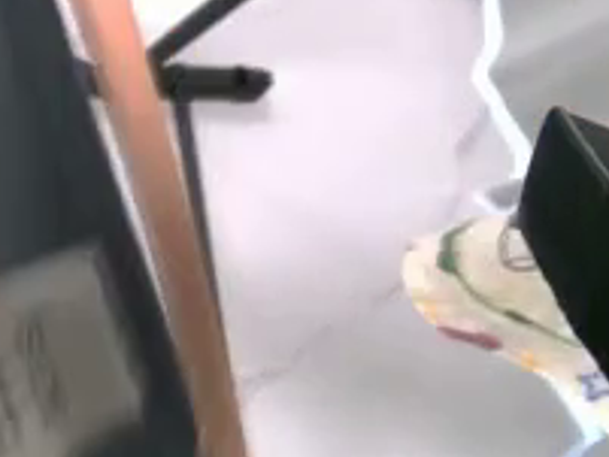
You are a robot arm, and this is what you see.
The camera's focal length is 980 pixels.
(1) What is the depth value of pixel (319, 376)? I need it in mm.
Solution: about 1246 millimeters
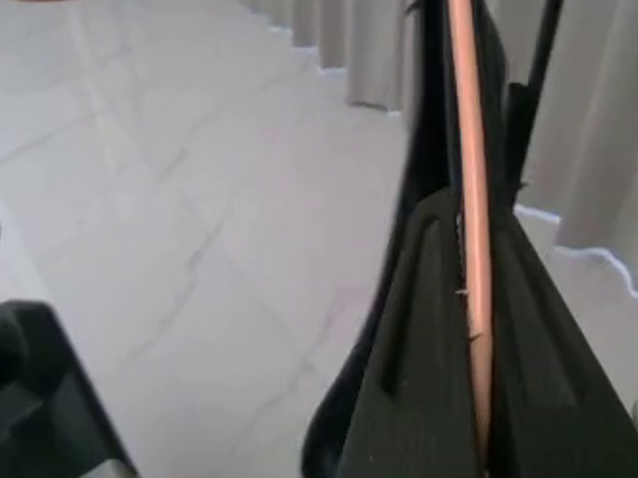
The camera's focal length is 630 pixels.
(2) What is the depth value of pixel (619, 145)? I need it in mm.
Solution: about 1394 millimeters
